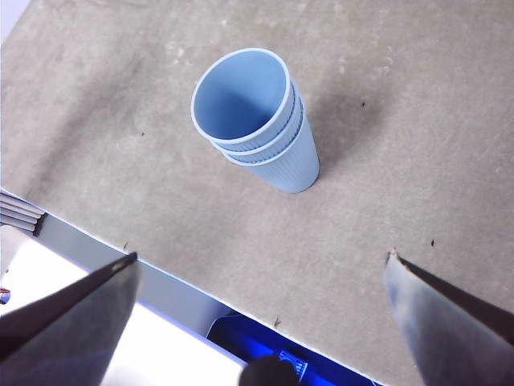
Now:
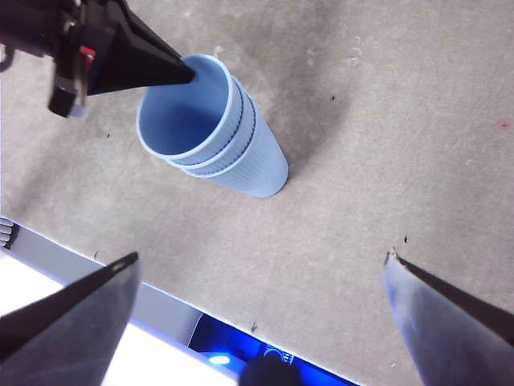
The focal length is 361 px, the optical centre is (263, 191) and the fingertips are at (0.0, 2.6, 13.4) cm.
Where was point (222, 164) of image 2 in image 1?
[267, 155]
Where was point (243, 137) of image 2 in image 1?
[291, 131]
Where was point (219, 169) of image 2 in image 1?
[262, 159]
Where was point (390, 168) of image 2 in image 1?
[419, 173]
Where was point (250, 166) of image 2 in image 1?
[290, 160]
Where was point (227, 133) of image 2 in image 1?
[278, 126]
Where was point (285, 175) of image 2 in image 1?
[315, 175]
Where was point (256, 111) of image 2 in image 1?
[303, 109]
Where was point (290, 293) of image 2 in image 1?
[314, 291]
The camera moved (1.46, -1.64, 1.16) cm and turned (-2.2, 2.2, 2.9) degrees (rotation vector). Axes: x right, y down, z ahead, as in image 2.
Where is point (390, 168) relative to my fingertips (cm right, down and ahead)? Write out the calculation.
Match in image 1: (419, 173)
Lens distortion: small
Corrected for the turn = (419, 173) rotated by (2.2, -2.2, -2.9) degrees = (402, 152)
Disparity in y = 152 − 168 = -16 px
Pixels from centre = 152 − 191 = -39 px
Depth = (focal length × move down − pixels from centre × move ahead) ÷ disparity = (361 × (-1.64) − (-39) × 1.16) ÷ (-16) = (-592.04 − (-45.24)) ÷ (-16) = -546.8 ÷ (-16) = 34.2 cm
Right of the camera = (x − centre x) × depth ÷ focal length = (390 − 263) × 34.2 ÷ 361 = 12.0 cm
Down from the camera = (y − centre y) × depth ÷ focal length = (168 − 191) × 34.2 ÷ 361 = -2.2 cm
Offset = (right, down, depth) − fingertips = (12.0, -2.2, 34.2) − (0.0, 2.6, 13.4) = (12.0, -4.8, 20.8) cm
Is that point where the fingertips would close? no
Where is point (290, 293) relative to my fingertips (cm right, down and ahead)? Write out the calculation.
Match in image 1: (314, 291)
Lens distortion: small
Corrected for the turn = (314, 291) rotated by (2.2, -2.2, -2.9) degrees = (304, 273)
Disparity in y = 273 − 293 = -20 px
Pixels from centre = 273 − 191 = 82 px
Depth = (focal length × move down − pixels from centre × move ahead) ÷ disparity = (361 × (-1.64) − 82 × 1.16) ÷ (-20) = (-592.04 − 95.12) ÷ (-20) = -687.16 ÷ (-20) = 34.4 cm
Right of the camera = (x − centre x) × depth ÷ focal length = (290 − 263) × 34.4 ÷ 361 = 2.6 cm
Down from the camera = (y − centre y) × depth ÷ focal length = (293 − 191) × 34.4 ÷ 361 = 9.7 cm
Offset = (right, down, depth) − fingertips = (2.6, 9.7, 34.4) − (0.0, 2.6, 13.4) = (2.6, 7.1, 21.0) cm
Is that point where the fingertips would close? no
